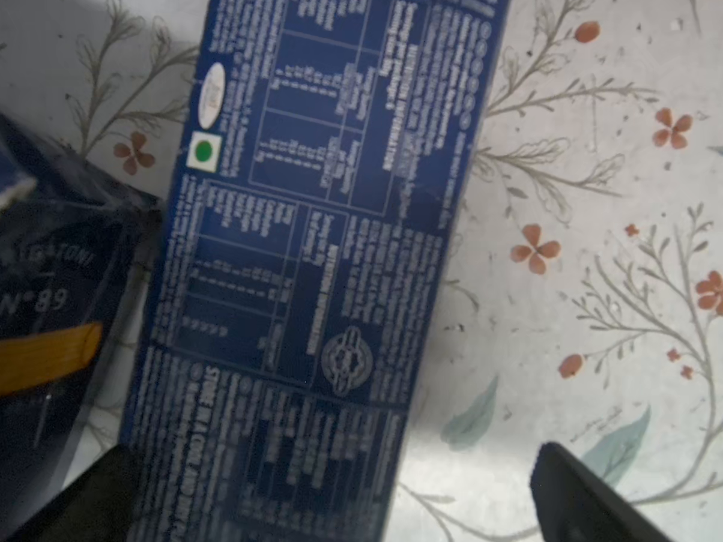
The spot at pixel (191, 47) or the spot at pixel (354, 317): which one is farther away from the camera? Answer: the spot at pixel (191, 47)
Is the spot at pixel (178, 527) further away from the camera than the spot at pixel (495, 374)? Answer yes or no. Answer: no
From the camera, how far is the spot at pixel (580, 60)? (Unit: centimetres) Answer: around 12.5 centimetres
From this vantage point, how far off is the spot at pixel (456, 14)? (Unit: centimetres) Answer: around 8.9 centimetres
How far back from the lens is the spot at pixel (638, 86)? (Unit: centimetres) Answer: around 12.7 centimetres
